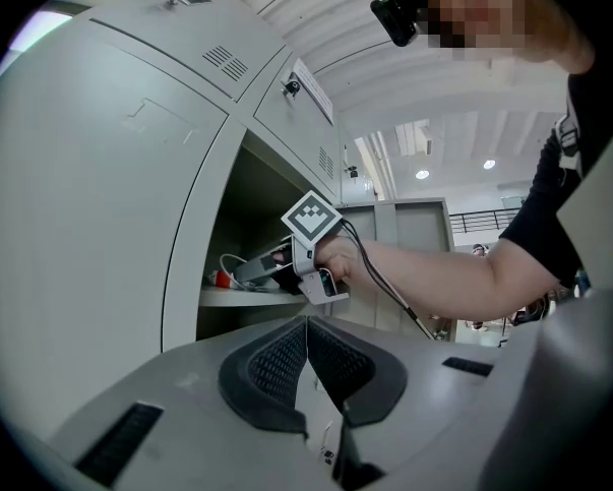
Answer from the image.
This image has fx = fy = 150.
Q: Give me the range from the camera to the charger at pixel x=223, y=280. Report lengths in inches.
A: approx. 9.9 inches
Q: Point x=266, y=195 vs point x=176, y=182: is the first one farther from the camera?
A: yep
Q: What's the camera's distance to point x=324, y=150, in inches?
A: approx. 13.7 inches
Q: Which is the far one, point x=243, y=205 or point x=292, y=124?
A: point x=243, y=205
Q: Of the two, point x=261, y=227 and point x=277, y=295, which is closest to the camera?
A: point x=277, y=295
